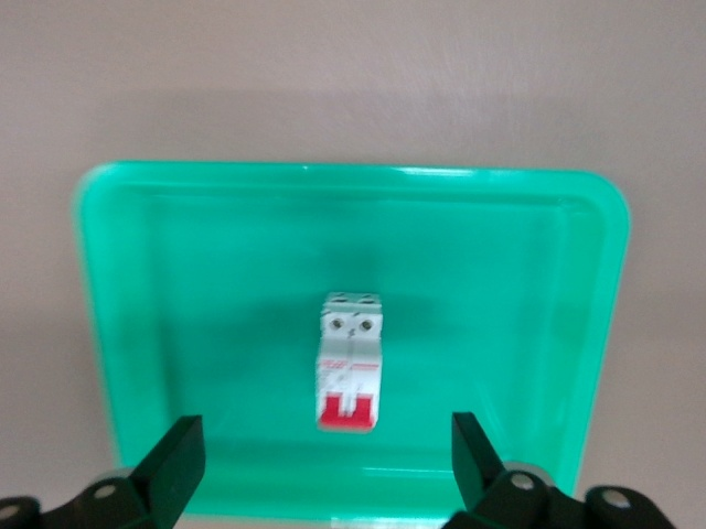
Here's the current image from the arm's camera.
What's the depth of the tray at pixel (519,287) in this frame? Roughly 29.5 centimeters.
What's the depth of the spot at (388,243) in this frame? Roughly 28.8 centimeters.
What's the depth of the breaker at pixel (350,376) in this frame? Roughly 24.7 centimeters.
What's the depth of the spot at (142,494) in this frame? Roughly 11.0 centimeters.
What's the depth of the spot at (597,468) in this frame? Roughly 33.9 centimeters.
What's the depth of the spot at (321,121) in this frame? Roughly 26.7 centimeters.
